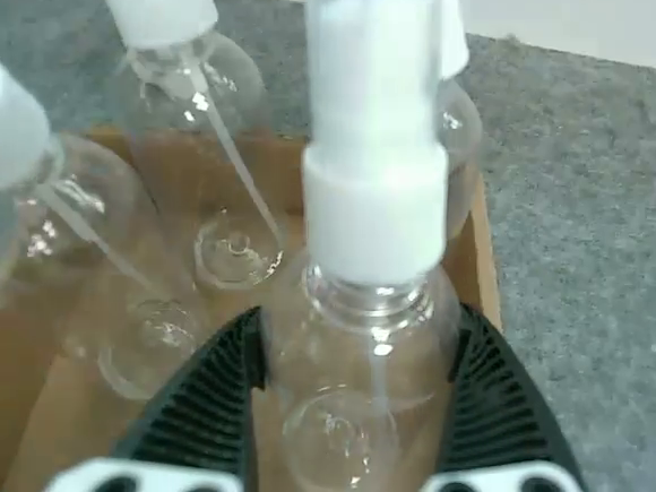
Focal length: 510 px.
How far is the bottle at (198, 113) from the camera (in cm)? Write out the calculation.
Actual size ≈ 4.0 cm
Edges: (123, 128), (266, 100)
Size in the image = sqrt((266 - 123)^2 + (128 - 100)^2) = 146 px
Distance = focal length * actual size / size in the image = 510 * 4.0 / 146 = 14.0 cm
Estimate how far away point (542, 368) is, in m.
0.188
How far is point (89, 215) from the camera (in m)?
0.111
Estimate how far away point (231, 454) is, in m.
0.078
